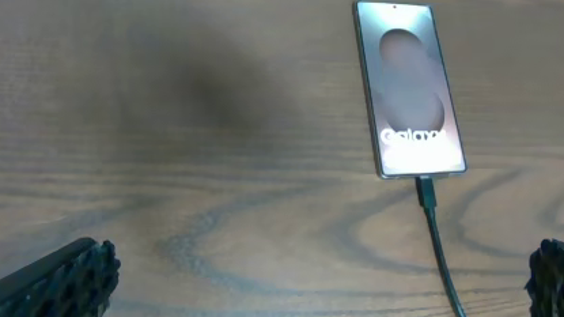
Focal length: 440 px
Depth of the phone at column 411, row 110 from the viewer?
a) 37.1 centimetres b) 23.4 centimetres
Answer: a) 37.1 centimetres
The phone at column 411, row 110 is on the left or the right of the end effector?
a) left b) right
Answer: b) right
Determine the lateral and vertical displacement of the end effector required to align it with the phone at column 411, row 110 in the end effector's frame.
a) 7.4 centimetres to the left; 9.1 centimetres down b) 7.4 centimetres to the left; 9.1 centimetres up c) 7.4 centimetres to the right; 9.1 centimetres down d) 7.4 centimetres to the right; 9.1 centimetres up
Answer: c) 7.4 centimetres to the right; 9.1 centimetres down
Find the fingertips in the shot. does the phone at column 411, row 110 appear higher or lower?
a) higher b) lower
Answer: a) higher
